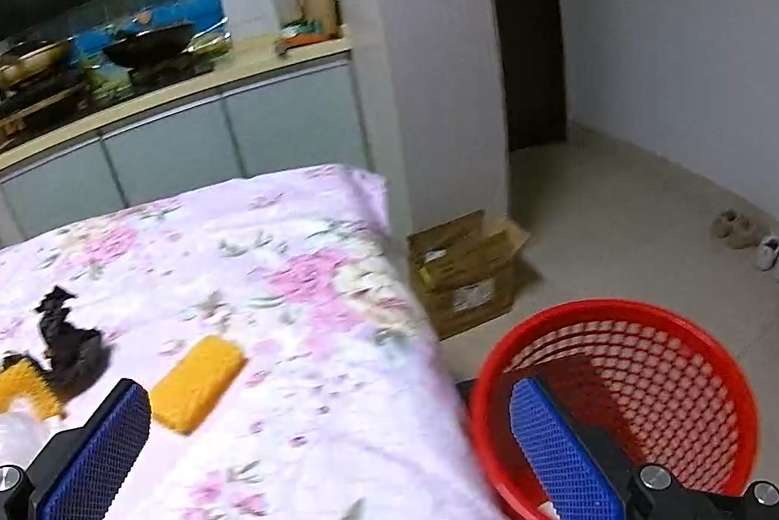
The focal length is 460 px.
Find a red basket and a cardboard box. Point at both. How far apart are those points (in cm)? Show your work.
Red basket: at (639, 371), depth ≈ 31.4 cm
Cardboard box: at (465, 260), depth ≈ 115.3 cm
Gap across the image ≈ 12.5 cm
Depth gap = 115.3 - 31.4 = 83.9 cm
Straight-line distance = √(gap across the image² + depth gap²) = √(12.5² + 83.9²) = 84.8 cm
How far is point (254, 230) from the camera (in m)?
0.498
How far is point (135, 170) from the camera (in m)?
1.221
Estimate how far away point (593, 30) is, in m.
1.799
